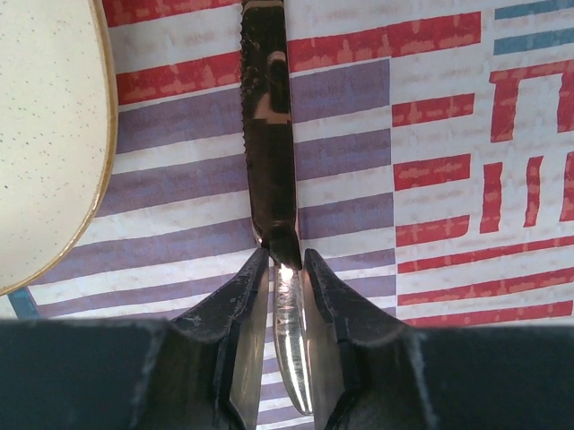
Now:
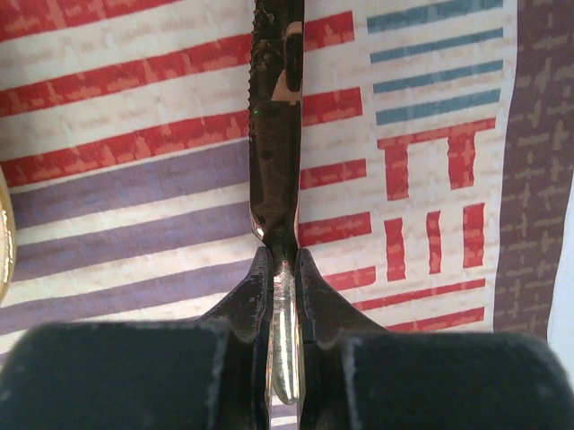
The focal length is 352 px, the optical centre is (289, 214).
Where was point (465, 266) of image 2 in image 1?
[561, 219]
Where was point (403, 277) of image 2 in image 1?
[496, 229]
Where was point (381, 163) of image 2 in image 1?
[490, 99]
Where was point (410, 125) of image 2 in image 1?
[527, 57]
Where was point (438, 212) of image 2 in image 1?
[540, 158]
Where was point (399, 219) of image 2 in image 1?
[499, 164]
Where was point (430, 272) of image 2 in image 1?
[525, 225]
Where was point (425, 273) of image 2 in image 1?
[519, 226]
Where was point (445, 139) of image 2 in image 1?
[559, 75]
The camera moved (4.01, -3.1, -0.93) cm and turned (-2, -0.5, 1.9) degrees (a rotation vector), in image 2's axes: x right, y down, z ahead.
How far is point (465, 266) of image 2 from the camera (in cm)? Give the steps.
In image 1: (561, 219)
Lens distortion: small
With the camera's turn undone = (561, 219) rotated by (2, 0.5, -1.9) degrees = (566, 198)
Disparity in x = 566 − 465 = 101 px
Pixels from centre = 566 − 289 = 277 px
Depth = (focal length × move right − pixels from centre × move ahead) / disparity = (352 × 4.01 − 277 × (-0.93)) / 101 = (1411.52 − (-257.61)) / 101 = 1669.13 / 101 = 16.5 cm
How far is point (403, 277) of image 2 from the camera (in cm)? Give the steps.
In image 1: (496, 229)
Lens distortion: small
With the camera's turn undone = (496, 229) rotated by (2, 0.5, -1.9) degrees = (500, 210)
Disparity in x = 500 − 403 = 97 px
Pixels from centre = 500 − 289 = 211 px
Depth = (focal length × move right − pixels from centre × move ahead) / disparity = (352 × 4.01 − 211 × (-0.93)) / 97 = (1411.52 − (-196.23)) / 97 = 1607.75 / 97 = 16.6 cm
